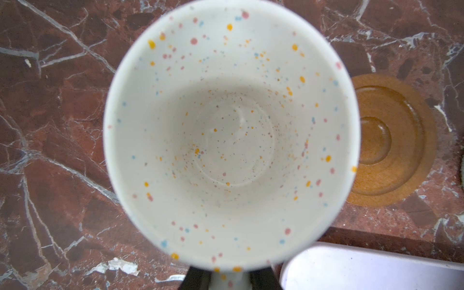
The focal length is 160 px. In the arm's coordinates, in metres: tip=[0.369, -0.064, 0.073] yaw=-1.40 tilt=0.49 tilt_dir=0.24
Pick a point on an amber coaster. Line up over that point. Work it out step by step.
Amber coaster: at (398, 130)
Spot straight below the gripper: (232, 201)
Offset right in the picture: about 0.149 m
Offset up in the picture: about 0.064 m
Picture right, in the arm's axes = (cos(yaw), sin(yaw)) = (cos(-1.40), sin(-1.40)) = (0.170, -0.985)
Picture up, in the arm's axes = (-sin(yaw), cos(yaw)) = (0.985, 0.170)
Move = offset right * picture right + offset up * picture up = 0.149 * (0.170, -0.985) + 0.064 * (0.985, 0.170) = (0.088, -0.136) m
Goal = tip + move = (0.369, -0.064) + (0.088, -0.136) = (0.457, -0.200) m
Length of the move = sqrt(0.088^2 + (-0.136)^2) = 0.162 m
Lined up already (within 0.02 m)? 0.162 >= 0.02, so no
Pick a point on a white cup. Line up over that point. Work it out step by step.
White cup: at (231, 133)
Spot straight below the gripper: (232, 201)
Offset right in the picture: about -0.001 m
Offset up in the picture: about 0.061 m
Picture right, in the arm's axes = (cos(yaw), sin(yaw)) = (cos(-1.40), sin(-1.40)) = (0.170, -0.985)
Picture up, in the arm's axes = (-sin(yaw), cos(yaw)) = (0.985, 0.170)
Move = offset right * picture right + offset up * picture up = -0.001 * (0.170, -0.985) + 0.061 * (0.985, 0.170) = (0.060, 0.011) m
Goal = tip + move = (0.369, -0.064) + (0.060, 0.011) = (0.429, -0.053) m
Length of the move = sqrt(0.060^2 + 0.011^2) = 0.061 m
Lined up already (within 0.02 m)? 0.061 >= 0.02, so no
